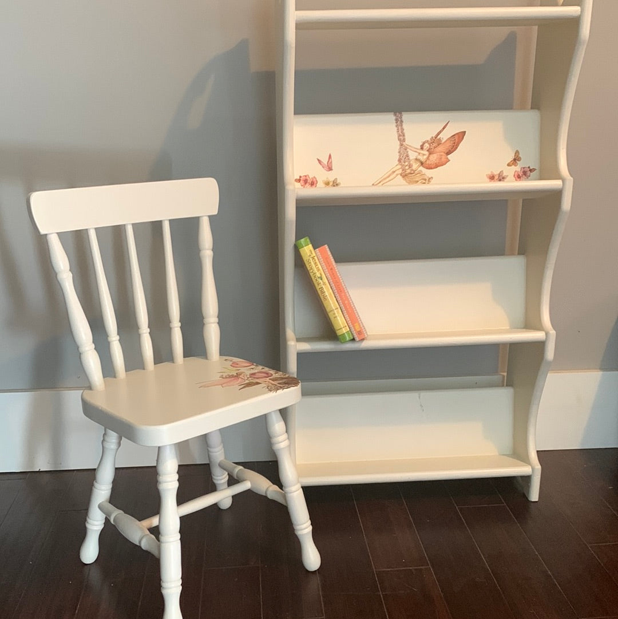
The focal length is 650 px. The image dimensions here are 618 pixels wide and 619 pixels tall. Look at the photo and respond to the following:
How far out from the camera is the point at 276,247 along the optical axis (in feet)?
5.64

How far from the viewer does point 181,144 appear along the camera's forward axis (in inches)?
64.6

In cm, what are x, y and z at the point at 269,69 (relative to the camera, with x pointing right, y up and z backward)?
(-10, 59, -160)

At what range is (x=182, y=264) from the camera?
5.62 ft

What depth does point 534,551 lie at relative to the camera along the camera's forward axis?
1440mm

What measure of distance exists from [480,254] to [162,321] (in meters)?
0.88

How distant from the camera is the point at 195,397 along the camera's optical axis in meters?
1.25

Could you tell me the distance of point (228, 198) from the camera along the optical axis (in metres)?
1.68

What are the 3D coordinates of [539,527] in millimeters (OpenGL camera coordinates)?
(543, -514, -1530)

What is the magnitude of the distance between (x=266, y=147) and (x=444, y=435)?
87 cm

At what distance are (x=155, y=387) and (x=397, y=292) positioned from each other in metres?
0.63

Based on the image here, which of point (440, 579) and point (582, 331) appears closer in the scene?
point (440, 579)

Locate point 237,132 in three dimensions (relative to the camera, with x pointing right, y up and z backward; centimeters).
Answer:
(-18, 45, -164)

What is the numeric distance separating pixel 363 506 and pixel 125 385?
68 centimetres

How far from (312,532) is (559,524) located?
59 cm

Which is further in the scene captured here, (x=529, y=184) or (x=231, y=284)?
(x=231, y=284)

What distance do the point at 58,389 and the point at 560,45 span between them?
1519 millimetres

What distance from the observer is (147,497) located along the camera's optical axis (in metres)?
1.67

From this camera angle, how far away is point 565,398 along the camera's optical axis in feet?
6.11

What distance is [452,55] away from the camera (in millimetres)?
1622

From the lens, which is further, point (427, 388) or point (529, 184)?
point (427, 388)
